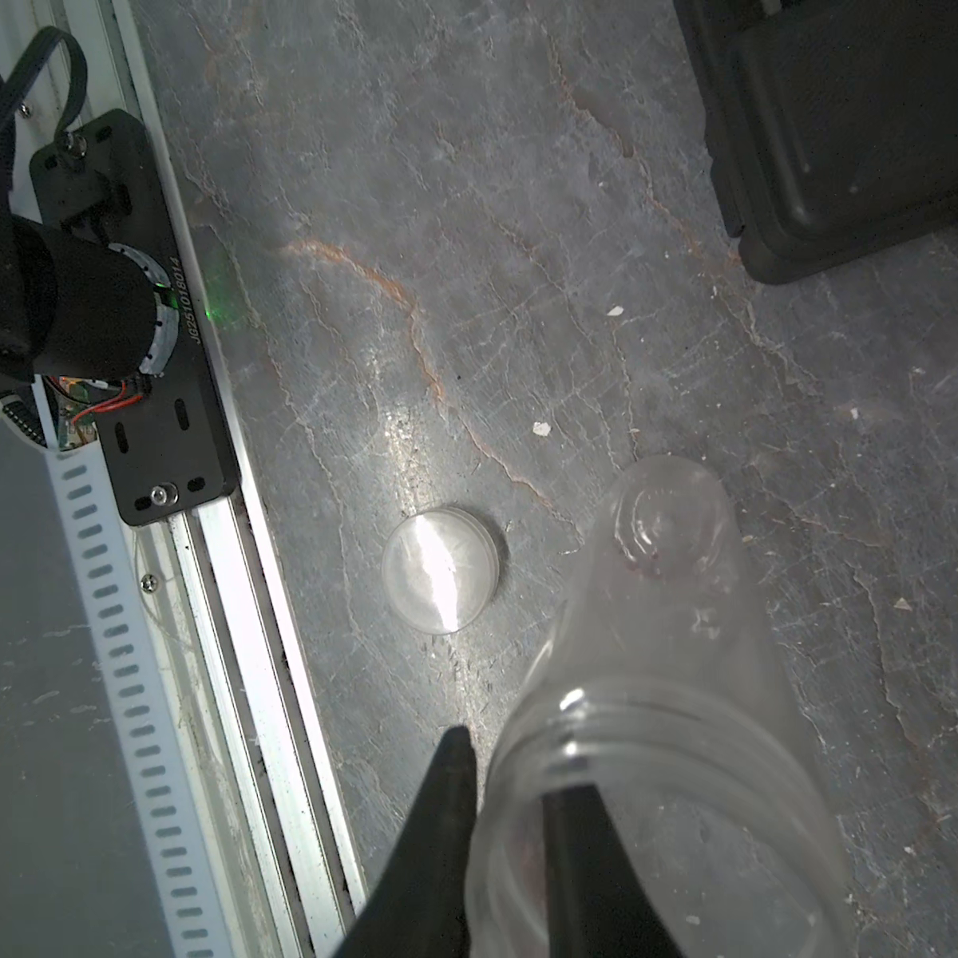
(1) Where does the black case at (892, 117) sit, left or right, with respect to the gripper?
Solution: right
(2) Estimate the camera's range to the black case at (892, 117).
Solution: 16.1cm
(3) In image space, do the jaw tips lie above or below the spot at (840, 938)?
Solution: above
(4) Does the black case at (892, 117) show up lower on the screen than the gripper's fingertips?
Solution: no
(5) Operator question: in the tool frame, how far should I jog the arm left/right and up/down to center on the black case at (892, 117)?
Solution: right: 11.4cm / up: 10.3cm
